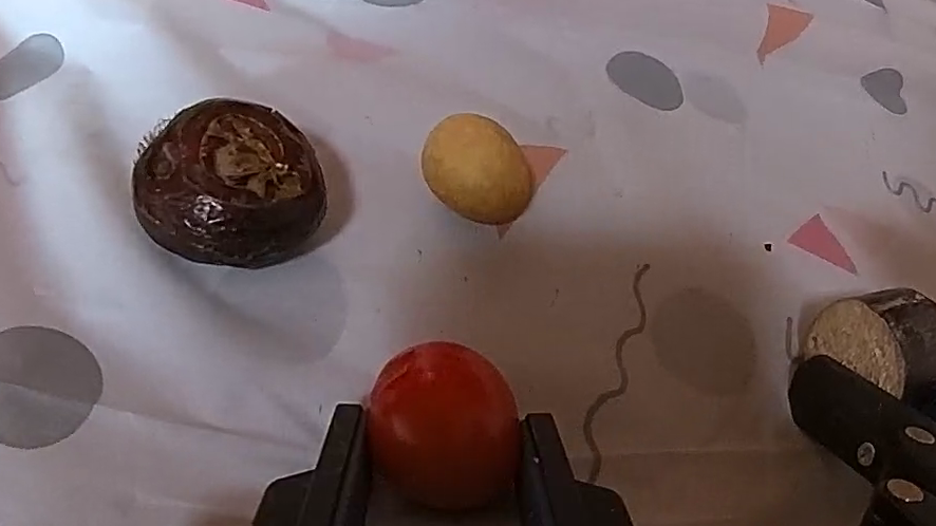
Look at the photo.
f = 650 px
Question: For the small yellow round fruit at pixel (478, 168) to have a larger x coordinate than the dark wrinkled round fruit at pixel (231, 184), which way must the x-axis increase across the image: right or left?
A: right
B: left
Answer: A

Question: If a box is put right beside the dark wrinkled round fruit at pixel (231, 184) on its right-hand side in the picture, is it horizontally closer to the red round fruit at pixel (443, 437) than the dark wrinkled round fruit at pixel (231, 184) is?
A: yes
B: no
Answer: A

